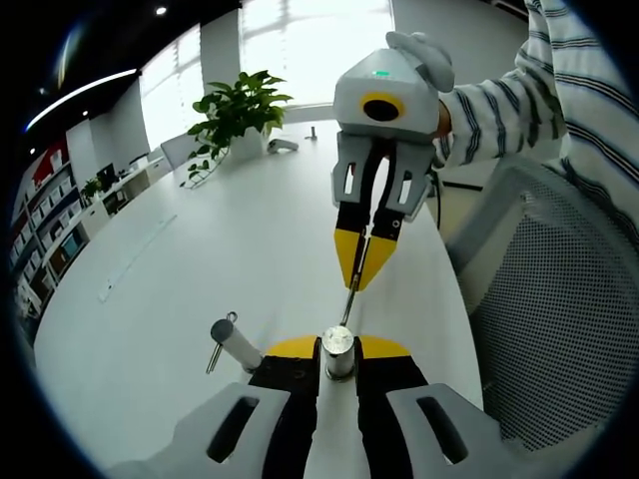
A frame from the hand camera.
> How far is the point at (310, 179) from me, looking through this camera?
Maybe 48.8 cm.
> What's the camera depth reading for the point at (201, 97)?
Somewhere near 194.0 cm.
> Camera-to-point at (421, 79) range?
8.9 cm, roughly.
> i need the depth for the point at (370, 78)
About 9.2 cm.
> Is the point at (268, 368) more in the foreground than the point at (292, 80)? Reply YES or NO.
YES
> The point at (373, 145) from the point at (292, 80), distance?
Roughly 242.8 cm.
